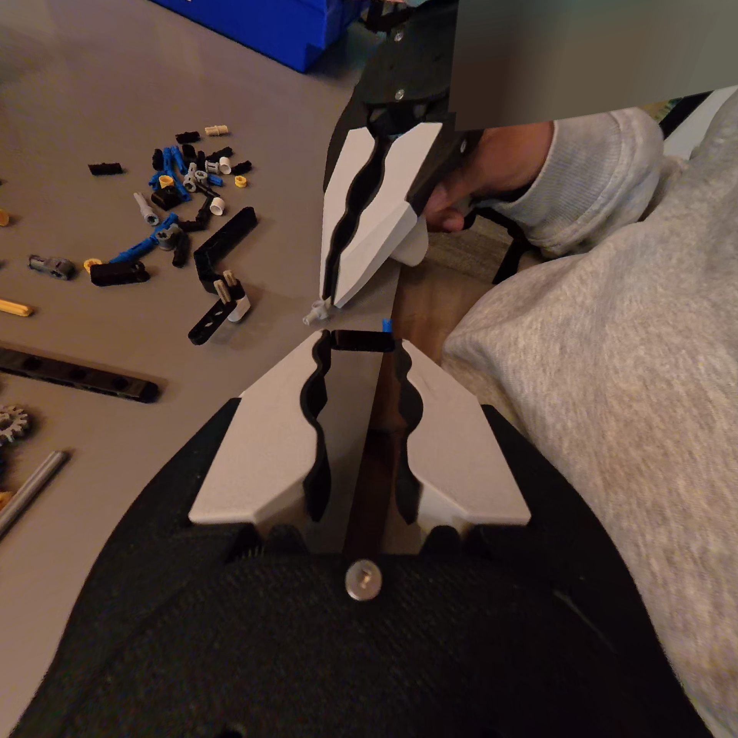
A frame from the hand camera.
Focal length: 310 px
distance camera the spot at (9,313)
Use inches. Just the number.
5.4
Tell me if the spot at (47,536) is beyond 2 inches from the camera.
yes
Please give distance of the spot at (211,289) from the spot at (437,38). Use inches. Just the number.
6.8
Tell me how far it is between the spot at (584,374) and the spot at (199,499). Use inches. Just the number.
6.1
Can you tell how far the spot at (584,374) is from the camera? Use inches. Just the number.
5.6
